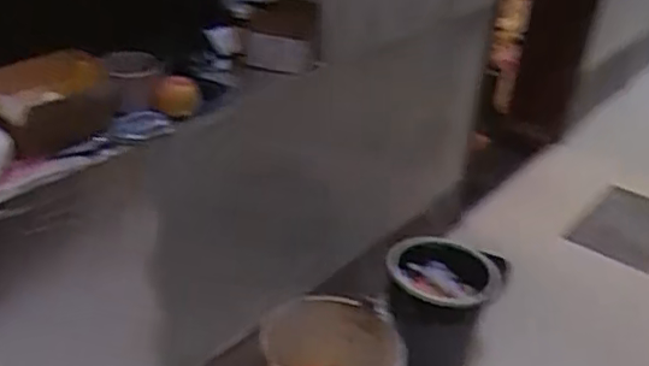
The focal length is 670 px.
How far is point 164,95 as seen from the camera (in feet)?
3.680

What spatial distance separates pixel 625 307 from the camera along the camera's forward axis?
1.528 m

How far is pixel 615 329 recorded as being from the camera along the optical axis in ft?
5.014

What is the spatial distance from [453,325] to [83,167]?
0.916 meters

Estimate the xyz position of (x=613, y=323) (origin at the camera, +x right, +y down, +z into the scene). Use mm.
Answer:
(646, 315, 1527)

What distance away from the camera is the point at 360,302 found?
1547 millimetres

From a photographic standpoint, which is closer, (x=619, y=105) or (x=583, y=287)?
(x=583, y=287)

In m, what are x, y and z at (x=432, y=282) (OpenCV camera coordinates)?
(0.264, 0.244, 1.655)

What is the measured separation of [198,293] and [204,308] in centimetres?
4.3

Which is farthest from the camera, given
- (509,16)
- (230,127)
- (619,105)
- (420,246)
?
(619,105)

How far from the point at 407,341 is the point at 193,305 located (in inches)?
20.51

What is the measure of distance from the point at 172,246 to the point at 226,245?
123 millimetres

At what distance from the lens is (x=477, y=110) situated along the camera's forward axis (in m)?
2.756

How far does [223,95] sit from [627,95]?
1.951 meters

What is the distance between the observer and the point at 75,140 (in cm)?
102.4

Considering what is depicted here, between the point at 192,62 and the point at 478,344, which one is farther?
the point at 478,344

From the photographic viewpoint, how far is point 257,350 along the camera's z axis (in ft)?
4.927

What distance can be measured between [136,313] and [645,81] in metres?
2.187

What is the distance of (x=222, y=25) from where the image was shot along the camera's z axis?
131.9cm

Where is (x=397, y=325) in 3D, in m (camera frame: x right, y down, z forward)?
(0.171, 0.333, 1.570)

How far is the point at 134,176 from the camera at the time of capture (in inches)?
43.95

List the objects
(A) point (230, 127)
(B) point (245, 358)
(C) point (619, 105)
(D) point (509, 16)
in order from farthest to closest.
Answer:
(C) point (619, 105) → (D) point (509, 16) → (B) point (245, 358) → (A) point (230, 127)

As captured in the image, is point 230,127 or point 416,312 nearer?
point 230,127
